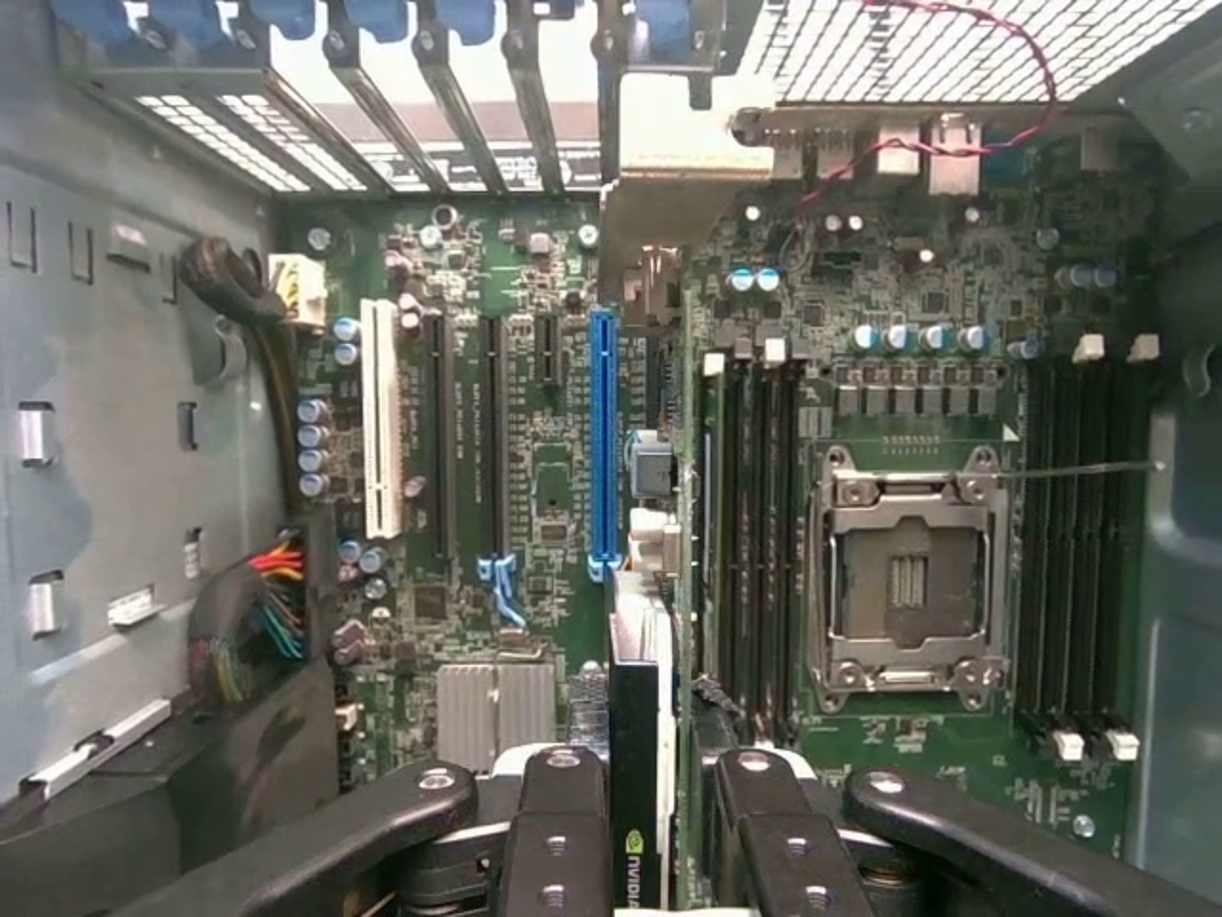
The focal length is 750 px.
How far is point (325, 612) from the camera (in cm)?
27.5
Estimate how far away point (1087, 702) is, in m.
0.29
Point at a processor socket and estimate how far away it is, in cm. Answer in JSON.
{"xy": [909, 553], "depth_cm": 28.4}
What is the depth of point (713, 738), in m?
0.13
